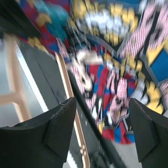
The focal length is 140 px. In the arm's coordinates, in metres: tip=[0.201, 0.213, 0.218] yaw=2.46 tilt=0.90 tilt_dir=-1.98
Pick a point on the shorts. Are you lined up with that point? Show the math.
Shorts: at (132, 63)
Going straight down, the gripper lands at: (127, 91)
Error right in the image: about 0.009 m
Error up in the image: about 0.064 m
Image right, in the arm's axes = (cos(yaw), sin(yaw)) = (cos(2.46), sin(2.46)) = (-0.777, 0.630)
Image up, in the arm's axes = (-sin(yaw), cos(yaw)) = (-0.630, -0.777)
Move = error right * image right + error up * image up = 0.009 * (-0.777, 0.630) + 0.064 * (-0.630, -0.777) = (-0.047, -0.044) m
New position = tip + move = (0.201, 0.213) + (-0.047, -0.044) = (0.154, 0.169) m
Distance to move = sqrt((-0.047)^2 + (-0.044)^2) = 0.064 m
Lined up (within 0.02 m)? 0.064 >= 0.02, so no
